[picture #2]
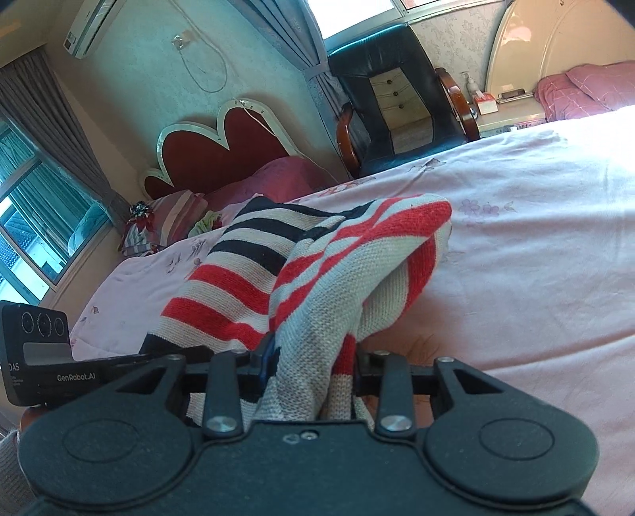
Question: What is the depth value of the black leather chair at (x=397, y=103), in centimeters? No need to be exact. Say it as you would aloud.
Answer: one hundred nineteen centimetres

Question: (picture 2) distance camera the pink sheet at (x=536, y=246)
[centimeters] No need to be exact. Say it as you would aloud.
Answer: nineteen centimetres

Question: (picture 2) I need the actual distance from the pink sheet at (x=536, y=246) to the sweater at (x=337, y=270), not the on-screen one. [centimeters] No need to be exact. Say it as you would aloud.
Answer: nineteen centimetres

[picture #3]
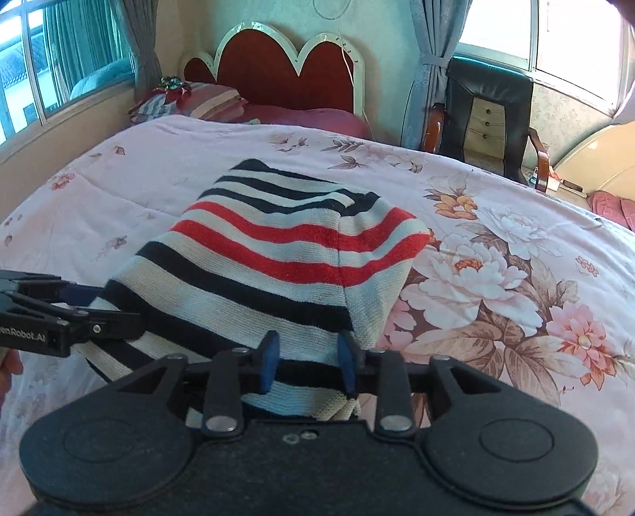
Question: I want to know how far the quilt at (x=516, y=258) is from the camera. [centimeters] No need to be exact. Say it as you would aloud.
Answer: twenty-six centimetres

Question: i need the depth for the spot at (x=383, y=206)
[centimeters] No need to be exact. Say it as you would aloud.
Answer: twenty-seven centimetres

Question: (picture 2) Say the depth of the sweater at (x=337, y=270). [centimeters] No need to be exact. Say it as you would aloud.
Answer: eleven centimetres

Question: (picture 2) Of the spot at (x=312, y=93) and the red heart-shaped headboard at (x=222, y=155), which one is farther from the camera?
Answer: the red heart-shaped headboard at (x=222, y=155)

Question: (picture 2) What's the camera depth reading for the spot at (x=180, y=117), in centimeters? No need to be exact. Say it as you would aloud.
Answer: one hundred seventy-one centimetres

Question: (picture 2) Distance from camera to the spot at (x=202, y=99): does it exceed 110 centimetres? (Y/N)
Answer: Y

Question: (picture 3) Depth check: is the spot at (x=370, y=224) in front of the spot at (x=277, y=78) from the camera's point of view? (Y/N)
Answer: Y

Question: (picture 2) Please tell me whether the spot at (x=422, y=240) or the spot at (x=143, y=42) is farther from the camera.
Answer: the spot at (x=143, y=42)

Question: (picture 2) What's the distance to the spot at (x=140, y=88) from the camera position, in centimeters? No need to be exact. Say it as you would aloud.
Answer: one hundred fifty-seven centimetres

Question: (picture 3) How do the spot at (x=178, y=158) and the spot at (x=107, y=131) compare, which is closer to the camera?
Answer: the spot at (x=178, y=158)

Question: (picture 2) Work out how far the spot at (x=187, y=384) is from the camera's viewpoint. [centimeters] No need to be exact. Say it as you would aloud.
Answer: nine centimetres

